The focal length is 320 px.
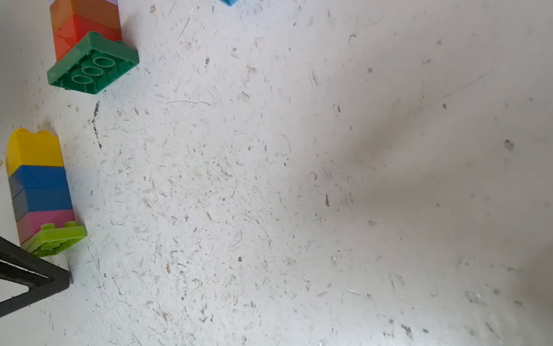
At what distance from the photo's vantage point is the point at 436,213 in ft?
0.418

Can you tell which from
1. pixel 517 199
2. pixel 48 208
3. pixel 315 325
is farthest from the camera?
pixel 48 208

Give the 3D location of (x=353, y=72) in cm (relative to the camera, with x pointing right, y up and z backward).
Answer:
(3.7, 4.3, -15.2)

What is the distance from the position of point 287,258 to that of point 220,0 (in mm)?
137

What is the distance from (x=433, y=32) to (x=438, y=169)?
5.2cm

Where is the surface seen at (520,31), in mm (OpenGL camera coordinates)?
(90, 48, -114)

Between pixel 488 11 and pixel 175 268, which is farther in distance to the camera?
pixel 175 268

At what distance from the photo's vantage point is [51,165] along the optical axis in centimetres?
30.8

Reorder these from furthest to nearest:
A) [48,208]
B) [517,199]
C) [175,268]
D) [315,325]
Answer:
[48,208], [175,268], [315,325], [517,199]

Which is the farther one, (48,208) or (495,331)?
(48,208)

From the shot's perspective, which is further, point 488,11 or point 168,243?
point 168,243

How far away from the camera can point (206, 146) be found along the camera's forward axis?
207 mm

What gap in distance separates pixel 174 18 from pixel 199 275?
158 mm

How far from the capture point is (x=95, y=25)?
0.243 metres

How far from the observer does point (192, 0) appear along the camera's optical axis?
21.8 centimetres

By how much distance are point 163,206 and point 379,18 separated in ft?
0.567

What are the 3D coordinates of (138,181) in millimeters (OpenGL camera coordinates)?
(-101, -7, -249)

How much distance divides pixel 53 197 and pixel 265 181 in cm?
22.3

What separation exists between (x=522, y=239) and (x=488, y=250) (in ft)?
0.039

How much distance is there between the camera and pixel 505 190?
11.4 centimetres

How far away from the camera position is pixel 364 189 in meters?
0.146

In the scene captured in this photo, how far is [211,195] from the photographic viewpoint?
0.203m

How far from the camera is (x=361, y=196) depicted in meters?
0.146
